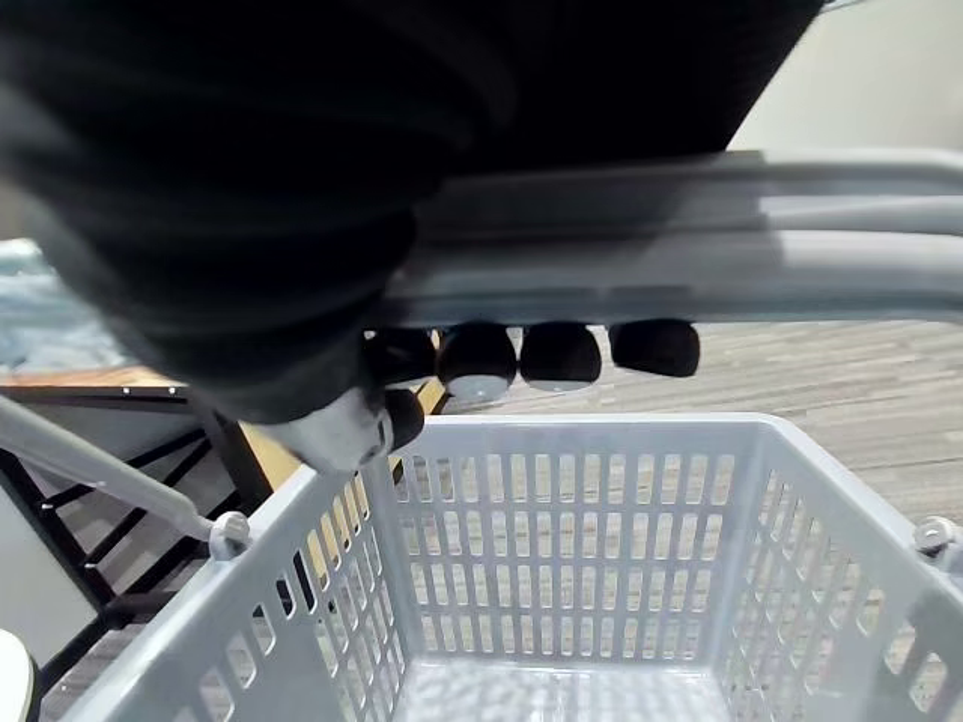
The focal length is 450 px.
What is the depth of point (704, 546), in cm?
29.3
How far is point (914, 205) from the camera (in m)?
0.066
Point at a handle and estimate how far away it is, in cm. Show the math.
Pixel: (751, 279)
Edges: (665, 164), (668, 317)
Span in pixels = √((668 − 665)² + (317 − 164)²) = 153 px
Actual span ≈ 2.3 cm
Distance = focal length × actual span / span in pixels = 450 × 2.3 / 153 = 6.8 cm
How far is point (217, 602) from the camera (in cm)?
16.0
